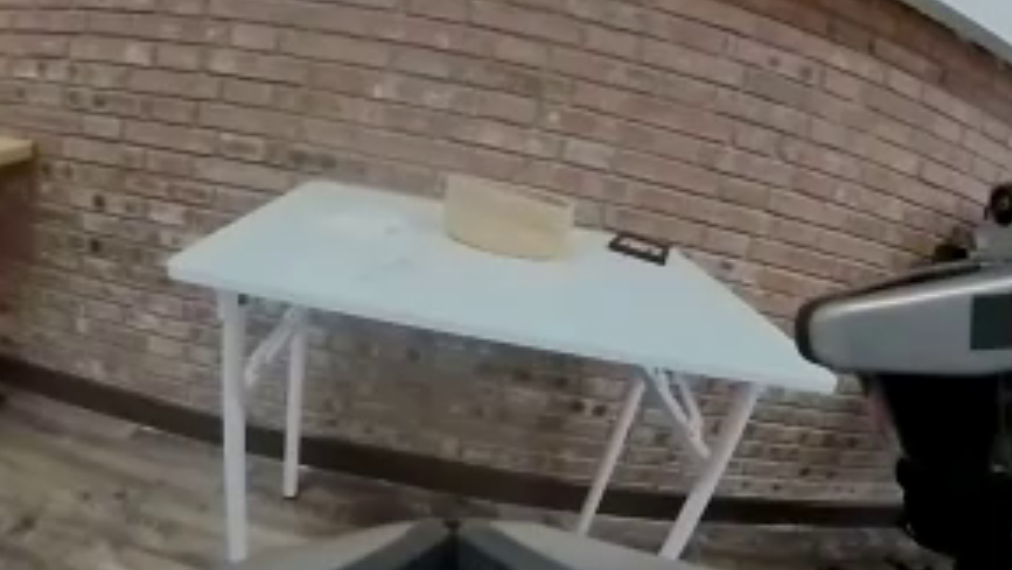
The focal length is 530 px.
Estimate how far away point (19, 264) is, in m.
1.188
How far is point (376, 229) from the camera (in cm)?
82.8
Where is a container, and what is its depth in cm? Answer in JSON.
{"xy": [509, 218], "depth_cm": 79.5}
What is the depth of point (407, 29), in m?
1.020
